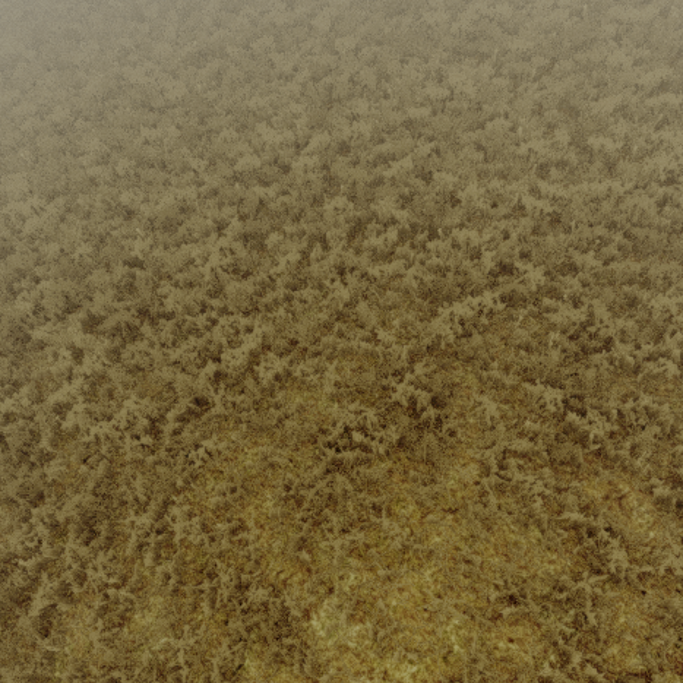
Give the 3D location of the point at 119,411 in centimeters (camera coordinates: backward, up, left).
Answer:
(-753, -119, 376)

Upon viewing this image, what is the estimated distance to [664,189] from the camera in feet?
30.0

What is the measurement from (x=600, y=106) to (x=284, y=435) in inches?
373

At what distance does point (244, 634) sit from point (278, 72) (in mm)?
13890

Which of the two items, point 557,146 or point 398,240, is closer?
point 398,240

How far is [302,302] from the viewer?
871 centimetres

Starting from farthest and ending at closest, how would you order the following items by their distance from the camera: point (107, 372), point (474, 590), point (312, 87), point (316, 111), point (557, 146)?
point (312, 87), point (316, 111), point (557, 146), point (107, 372), point (474, 590)

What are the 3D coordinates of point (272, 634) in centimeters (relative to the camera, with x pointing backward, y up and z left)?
(-553, -365, 87)

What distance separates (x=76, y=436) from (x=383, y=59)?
37.3ft

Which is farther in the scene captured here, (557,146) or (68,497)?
(557,146)

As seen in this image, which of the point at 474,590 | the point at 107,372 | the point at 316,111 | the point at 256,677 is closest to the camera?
the point at 256,677

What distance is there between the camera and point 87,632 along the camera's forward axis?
567 cm

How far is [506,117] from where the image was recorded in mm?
11369

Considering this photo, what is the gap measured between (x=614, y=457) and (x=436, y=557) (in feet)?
8.94

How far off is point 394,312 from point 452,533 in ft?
12.4

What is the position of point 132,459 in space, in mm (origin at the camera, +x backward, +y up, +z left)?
(-7124, -1909, 3364)

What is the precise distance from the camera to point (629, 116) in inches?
416

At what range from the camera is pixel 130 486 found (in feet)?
22.5

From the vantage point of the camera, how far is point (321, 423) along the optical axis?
23.7 ft

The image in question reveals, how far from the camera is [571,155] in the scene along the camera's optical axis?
990 centimetres

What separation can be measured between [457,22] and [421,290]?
9962mm

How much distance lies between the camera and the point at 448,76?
12.5 m

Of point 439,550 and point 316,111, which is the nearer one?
point 439,550
